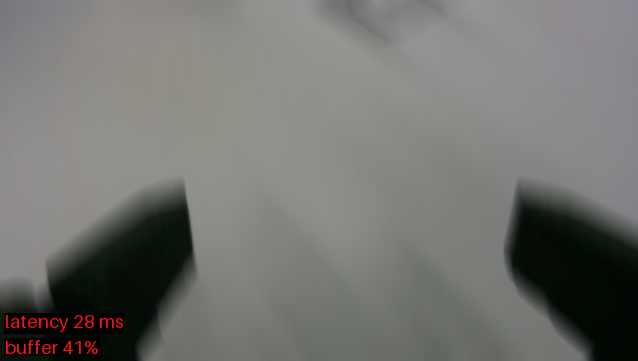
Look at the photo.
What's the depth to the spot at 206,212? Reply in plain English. 0.13 meters from the camera.
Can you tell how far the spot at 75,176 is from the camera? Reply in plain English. I'd say 0.14 meters.
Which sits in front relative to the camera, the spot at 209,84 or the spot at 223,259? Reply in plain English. Pretty sure it's the spot at 223,259.
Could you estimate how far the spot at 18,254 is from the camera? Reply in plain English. Depth: 0.12 meters.
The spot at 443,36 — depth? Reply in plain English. I'd estimate 0.20 meters.
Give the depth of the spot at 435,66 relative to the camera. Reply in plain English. About 0.18 meters.
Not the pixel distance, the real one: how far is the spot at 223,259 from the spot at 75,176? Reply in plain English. 0.08 meters
